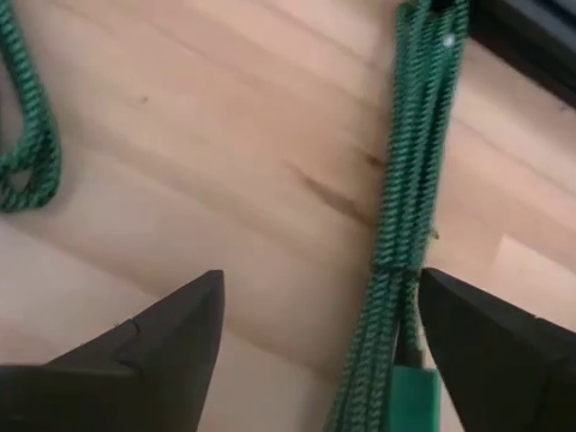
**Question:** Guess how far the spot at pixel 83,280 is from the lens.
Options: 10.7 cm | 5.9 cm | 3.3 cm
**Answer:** 10.7 cm

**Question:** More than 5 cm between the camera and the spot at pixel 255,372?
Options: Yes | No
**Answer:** Yes

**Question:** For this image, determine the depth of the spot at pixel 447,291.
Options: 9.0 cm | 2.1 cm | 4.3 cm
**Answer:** 9.0 cm

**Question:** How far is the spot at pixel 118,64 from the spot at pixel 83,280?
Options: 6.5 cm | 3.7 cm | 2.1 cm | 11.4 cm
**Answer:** 6.5 cm

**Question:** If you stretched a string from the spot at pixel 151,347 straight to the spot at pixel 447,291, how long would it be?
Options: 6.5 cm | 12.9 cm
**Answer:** 6.5 cm

